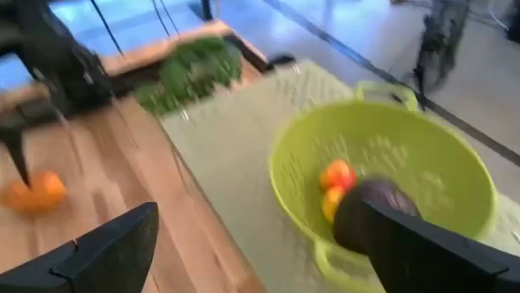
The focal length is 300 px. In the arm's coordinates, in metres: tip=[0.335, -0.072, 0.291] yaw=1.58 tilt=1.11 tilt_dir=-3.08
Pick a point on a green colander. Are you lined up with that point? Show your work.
Green colander: at (390, 141)
Where the gripper would land if lowered vertically: below the image
Gap right in the image: about 0.114 m
Gap up in the image: about 0.132 m
Image right, in the arm's axes = (cos(yaw), sin(yaw)) = (cos(1.58), sin(1.58)) = (-0.009, 1.000)
Image up, in the arm's axes = (-sin(yaw), cos(yaw)) = (-1.000, -0.009)
Move = gap right * image right + gap up * image up = 0.114 * (-0.009, 1.000) + 0.132 * (-1.000, -0.009) = (-0.133, 0.113) m
New position = tip + move = (0.335, -0.072) + (-0.133, 0.113) = (0.202, 0.041) m
Length of the move = sqrt((-0.133)^2 + 0.113^2) = 0.175 m
Lined up (within 0.02 m)? 0.175 >= 0.02, so no
